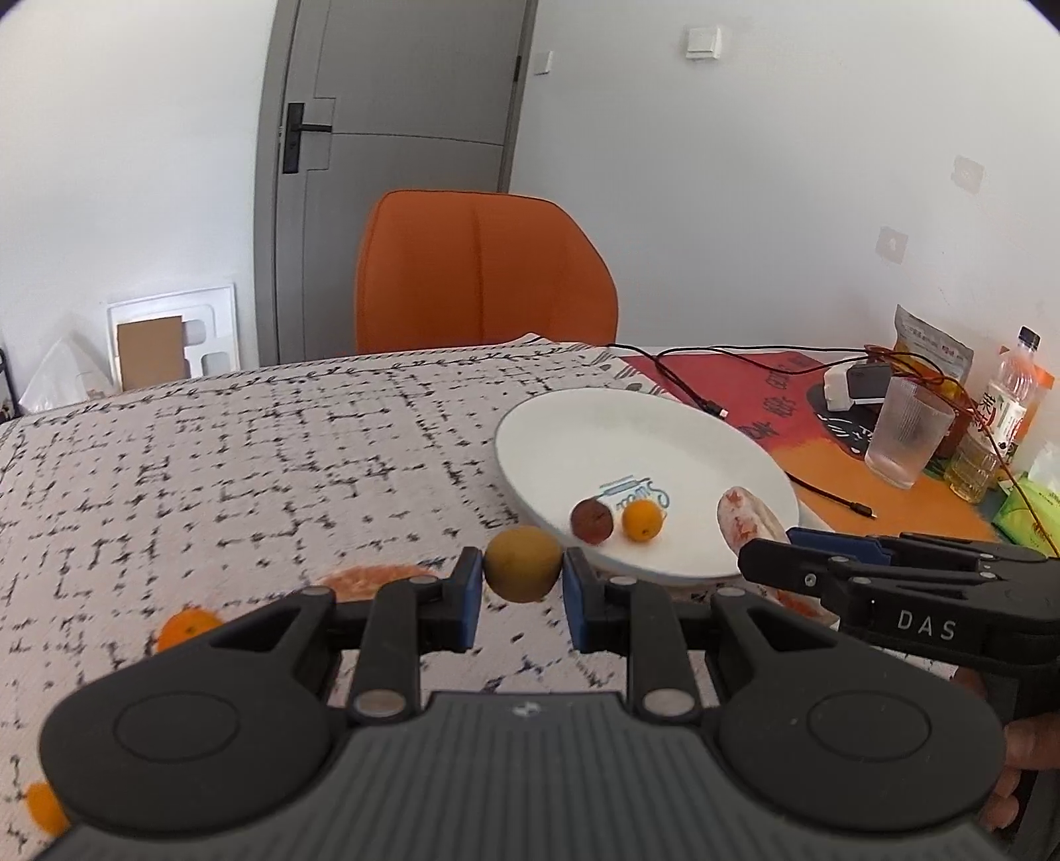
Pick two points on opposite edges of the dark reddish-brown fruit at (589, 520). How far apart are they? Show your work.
True size ≈ 2.7 cm
Edges: (573, 508), (610, 535)
Apparent size = √((610 − 573)² + (535 − 508)²) = 46 px
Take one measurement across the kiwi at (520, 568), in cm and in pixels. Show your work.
True size ≈ 2.4 cm
Edges: (517, 602), (526, 525)
Apparent size = √((526 − 517)² + (602 − 525)²) = 78 px
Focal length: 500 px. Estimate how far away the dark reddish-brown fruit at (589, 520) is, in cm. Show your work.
Depth = focal length × true size ÷ apparent size = 500 × 2.7 ÷ 46 = 29.3 cm
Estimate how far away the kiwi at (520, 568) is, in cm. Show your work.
Depth = focal length × true size ÷ apparent size = 500 × 2.4 ÷ 78 = 15.4 cm
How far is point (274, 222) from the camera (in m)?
1.31
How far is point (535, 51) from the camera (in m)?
1.34
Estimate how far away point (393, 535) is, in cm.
27.1
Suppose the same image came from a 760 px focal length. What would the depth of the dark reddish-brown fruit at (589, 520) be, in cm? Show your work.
Depth = focal length × true size ÷ apparent size = 760 × 2.7 ÷ 46 = 44.6 cm
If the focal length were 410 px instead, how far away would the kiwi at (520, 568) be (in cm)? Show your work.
Depth = focal length × true size ÷ apparent size = 410 × 2.4 ÷ 78 = 12.6 cm
